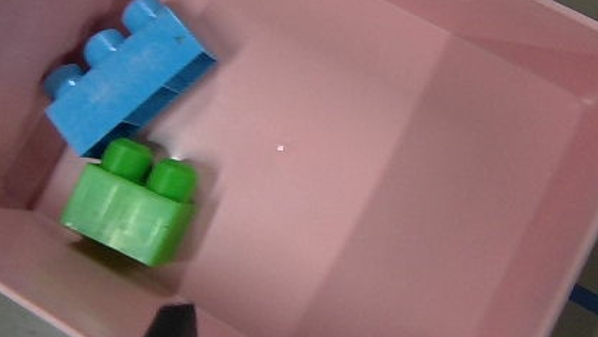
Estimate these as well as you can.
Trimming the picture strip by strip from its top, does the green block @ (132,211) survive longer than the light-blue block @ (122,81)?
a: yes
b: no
a
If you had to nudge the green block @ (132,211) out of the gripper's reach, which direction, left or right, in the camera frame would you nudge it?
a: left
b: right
a
